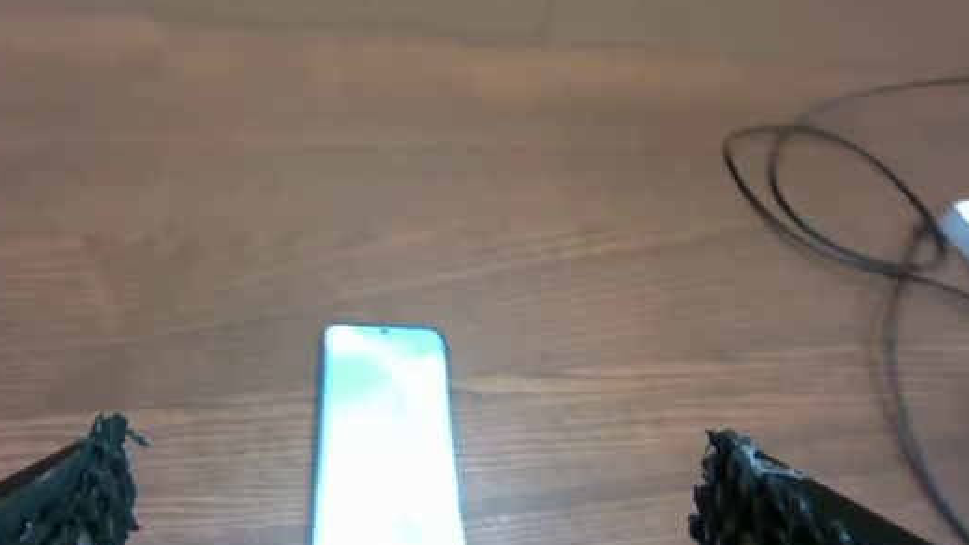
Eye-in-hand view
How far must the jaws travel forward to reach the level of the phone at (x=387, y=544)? 13.8cm
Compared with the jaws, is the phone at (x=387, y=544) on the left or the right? Left
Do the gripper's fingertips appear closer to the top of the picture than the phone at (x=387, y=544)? Yes
